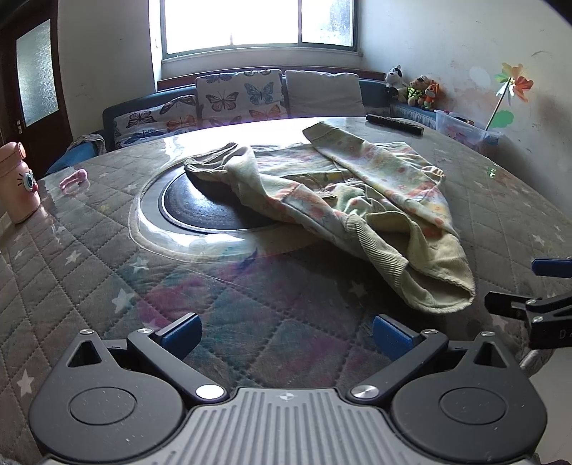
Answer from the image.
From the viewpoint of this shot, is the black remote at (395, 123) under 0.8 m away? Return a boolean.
True
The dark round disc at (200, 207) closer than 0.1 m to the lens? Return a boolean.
False
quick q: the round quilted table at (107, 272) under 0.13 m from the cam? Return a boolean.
False
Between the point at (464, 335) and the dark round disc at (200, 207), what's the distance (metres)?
My estimate is 0.301 m.
